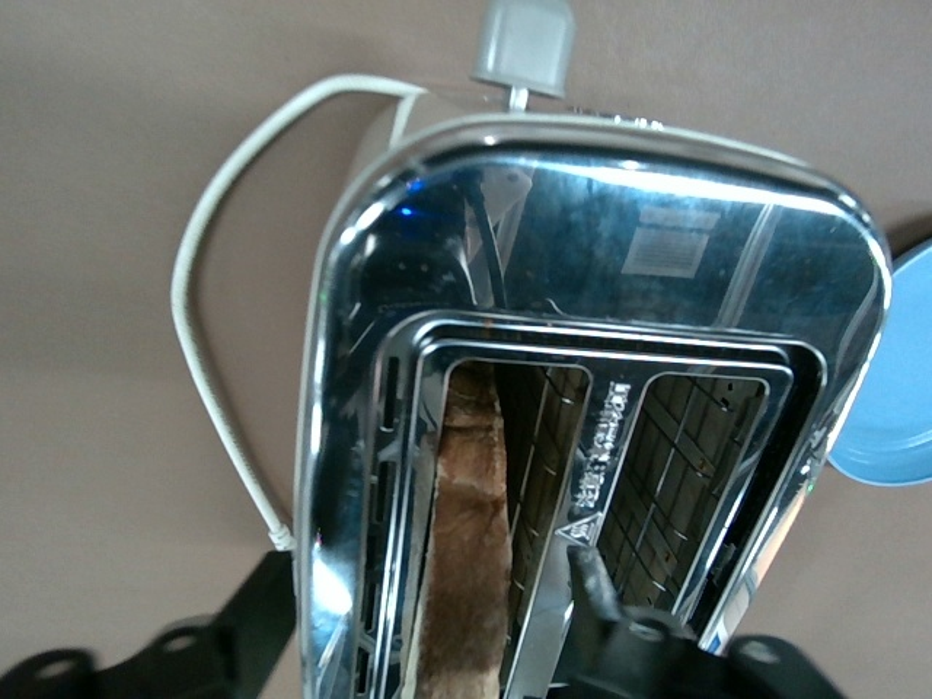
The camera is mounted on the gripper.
(1) Determine the axial distance between the fingertips and the blue plate @ (x=884, y=440).
Solution: 0.246 metres
(2) Side offset from my fingertips to the blue plate @ (x=884, y=440)?
Solution: Right 0.314 metres
